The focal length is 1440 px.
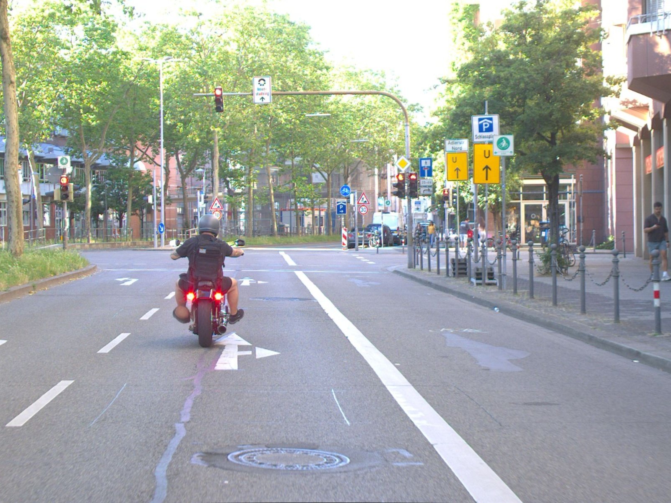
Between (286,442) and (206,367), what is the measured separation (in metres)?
5.47

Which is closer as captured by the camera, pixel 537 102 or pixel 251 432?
pixel 251 432

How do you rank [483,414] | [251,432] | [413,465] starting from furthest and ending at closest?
[483,414]
[251,432]
[413,465]

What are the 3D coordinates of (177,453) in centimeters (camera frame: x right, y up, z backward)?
(-107, -136, -974)

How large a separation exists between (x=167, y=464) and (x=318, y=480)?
114 cm

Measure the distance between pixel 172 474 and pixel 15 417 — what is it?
3.07m

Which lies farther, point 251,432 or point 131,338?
point 131,338

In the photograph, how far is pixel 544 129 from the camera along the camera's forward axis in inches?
1414

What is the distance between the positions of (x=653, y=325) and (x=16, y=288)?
47.1 feet

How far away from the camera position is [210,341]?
54.7 feet

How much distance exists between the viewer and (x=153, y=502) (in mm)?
8047

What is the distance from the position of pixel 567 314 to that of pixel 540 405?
10.8 metres

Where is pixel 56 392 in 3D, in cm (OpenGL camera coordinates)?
(-256, -129, -1319)

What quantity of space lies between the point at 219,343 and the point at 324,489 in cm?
844

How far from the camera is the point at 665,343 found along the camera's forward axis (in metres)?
17.7

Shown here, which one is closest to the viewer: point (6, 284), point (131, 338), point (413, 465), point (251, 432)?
point (413, 465)

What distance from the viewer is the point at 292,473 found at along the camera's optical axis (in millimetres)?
9049

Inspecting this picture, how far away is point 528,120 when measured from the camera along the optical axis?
36.4 metres

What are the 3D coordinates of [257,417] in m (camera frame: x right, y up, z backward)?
(-0.63, -1.32, -11.55)

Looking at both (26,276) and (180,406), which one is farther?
(26,276)

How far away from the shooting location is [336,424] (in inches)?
441

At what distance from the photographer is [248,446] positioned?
994 centimetres

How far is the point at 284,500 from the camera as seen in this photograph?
8.15 m
